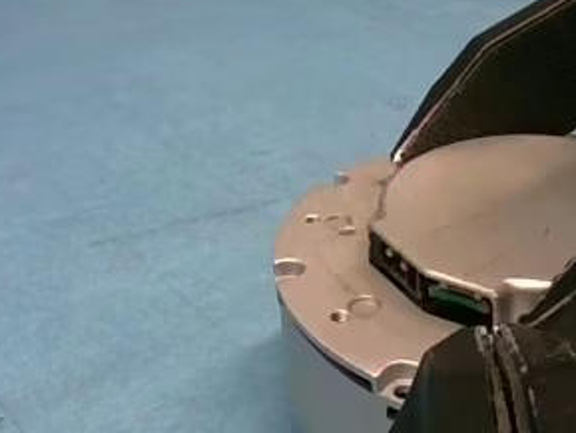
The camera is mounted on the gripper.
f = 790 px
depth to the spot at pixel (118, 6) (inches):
13.5
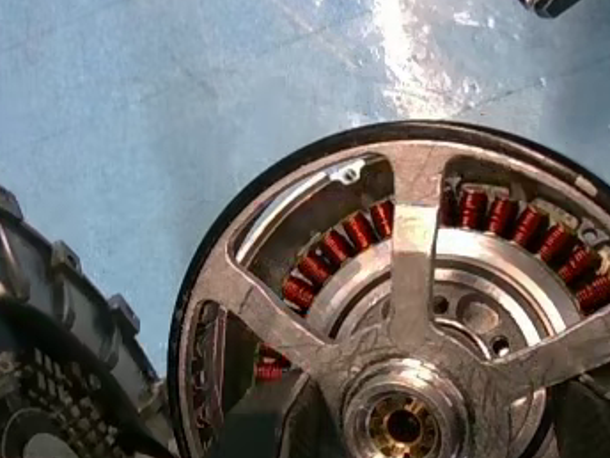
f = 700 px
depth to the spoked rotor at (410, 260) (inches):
3.8
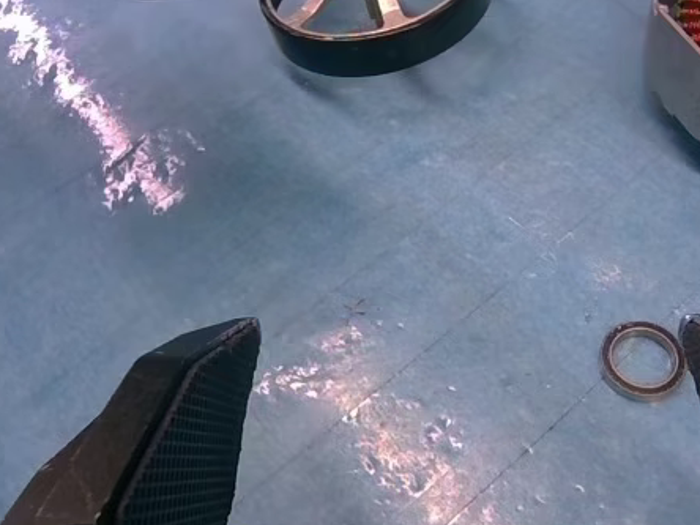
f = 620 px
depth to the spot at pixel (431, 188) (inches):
7.5
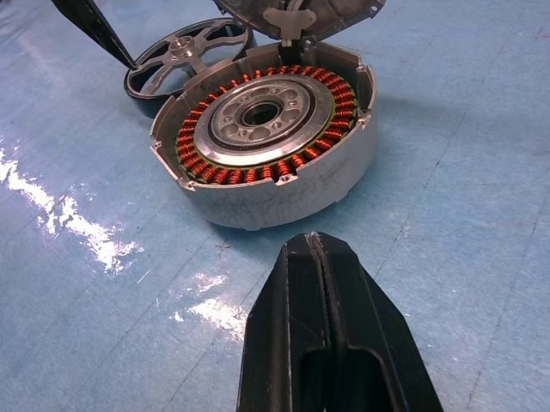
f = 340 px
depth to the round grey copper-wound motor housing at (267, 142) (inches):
5.4
